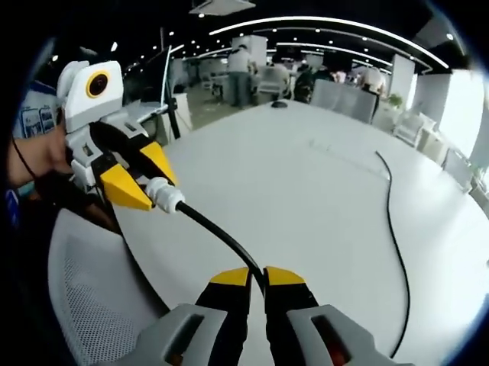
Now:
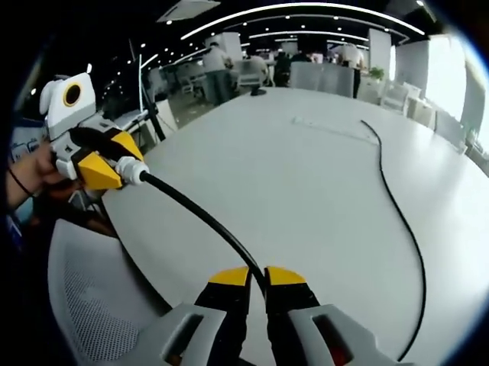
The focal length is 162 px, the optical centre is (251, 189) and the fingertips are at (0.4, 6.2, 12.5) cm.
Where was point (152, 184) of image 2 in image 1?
[183, 211]
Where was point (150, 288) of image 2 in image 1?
[150, 289]
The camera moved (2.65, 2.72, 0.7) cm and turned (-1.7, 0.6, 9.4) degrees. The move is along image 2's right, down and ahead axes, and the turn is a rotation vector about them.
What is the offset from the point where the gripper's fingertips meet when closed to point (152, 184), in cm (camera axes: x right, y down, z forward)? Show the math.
In image 1: (183, 211)
Lens distortion: too large to triangulate
Estimated depth ≈ 10.0 cm
Right of the camera ≈ -7.1 cm
Down from the camera ≈ -0.4 cm
From the fingertips = (right, down, depth) - fingertips = (-7.1, -0.4, 10.0) - (0.4, 6.2, 12.5) = (-7.5, -6.6, -2.5) cm
If I closed now, would that point be between the fingertips? no
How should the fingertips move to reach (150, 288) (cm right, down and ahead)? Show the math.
In image 1: (150, 289)
Lens distortion: too large to triangulate
Estimated depth ≈ 19.5 cm
Right of the camera ≈ -17.0 cm
Down from the camera ≈ 16.8 cm
From the fingertips = (right, down, depth) - fingertips = (-17.0, 16.8, 19.5) - (0.4, 6.2, 12.5) = (-17.4, 10.6, 7.0) cm
If I closed now, would that point be between the fingertips? no
